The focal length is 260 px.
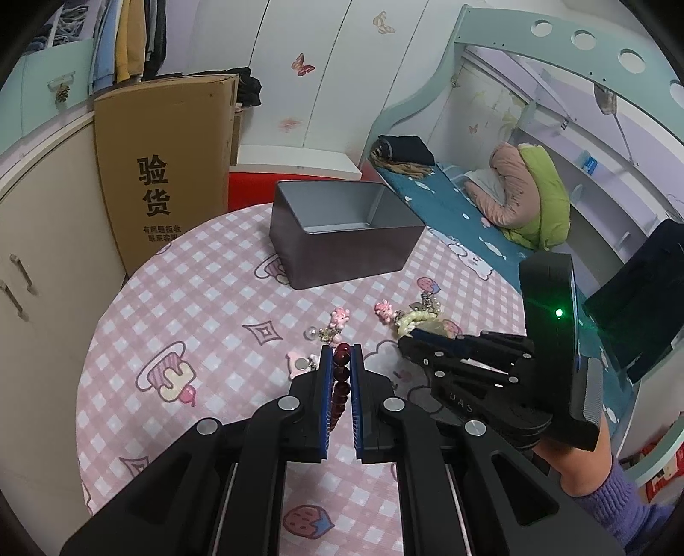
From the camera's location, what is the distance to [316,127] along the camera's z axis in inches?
52.21

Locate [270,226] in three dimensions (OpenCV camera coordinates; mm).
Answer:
(-90, -73, 309)

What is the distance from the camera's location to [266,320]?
222 mm

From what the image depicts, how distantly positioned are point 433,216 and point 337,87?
89.5 cm

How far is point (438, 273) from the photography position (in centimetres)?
33.7

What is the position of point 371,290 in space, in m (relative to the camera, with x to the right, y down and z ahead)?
(0.029, 0.004, 0.281)

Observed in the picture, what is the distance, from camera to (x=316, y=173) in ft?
4.04

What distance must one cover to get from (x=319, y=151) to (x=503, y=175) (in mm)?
1115

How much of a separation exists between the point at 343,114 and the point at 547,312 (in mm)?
1567

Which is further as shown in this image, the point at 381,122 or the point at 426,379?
the point at 381,122

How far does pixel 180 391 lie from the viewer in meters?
0.16

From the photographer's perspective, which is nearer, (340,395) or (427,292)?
(340,395)

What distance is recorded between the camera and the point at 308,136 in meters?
1.35

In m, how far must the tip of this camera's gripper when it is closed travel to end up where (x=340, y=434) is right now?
0.08

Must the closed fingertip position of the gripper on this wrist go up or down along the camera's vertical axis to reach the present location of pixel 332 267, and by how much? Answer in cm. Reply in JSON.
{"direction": "up", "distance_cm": 5.3}

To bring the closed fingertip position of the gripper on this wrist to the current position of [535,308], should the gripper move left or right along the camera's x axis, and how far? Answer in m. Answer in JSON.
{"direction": "right", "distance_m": 0.095}

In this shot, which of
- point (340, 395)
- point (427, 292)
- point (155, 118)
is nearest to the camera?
point (340, 395)

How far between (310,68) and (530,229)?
148.7 centimetres

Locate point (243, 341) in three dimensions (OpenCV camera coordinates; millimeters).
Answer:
(-82, 45, 202)

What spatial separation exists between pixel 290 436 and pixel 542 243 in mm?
1661

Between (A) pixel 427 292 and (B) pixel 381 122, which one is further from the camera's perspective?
(B) pixel 381 122

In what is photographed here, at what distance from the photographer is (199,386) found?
0.543 feet

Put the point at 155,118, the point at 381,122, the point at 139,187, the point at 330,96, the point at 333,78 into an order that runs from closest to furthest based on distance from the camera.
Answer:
the point at 155,118 < the point at 139,187 < the point at 333,78 < the point at 330,96 < the point at 381,122

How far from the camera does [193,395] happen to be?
159mm

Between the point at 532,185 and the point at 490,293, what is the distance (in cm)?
127.2

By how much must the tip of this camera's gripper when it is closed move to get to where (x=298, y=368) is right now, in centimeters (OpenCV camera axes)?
(-3.6, 3.0, 7.1)

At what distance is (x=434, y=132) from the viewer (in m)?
1.48
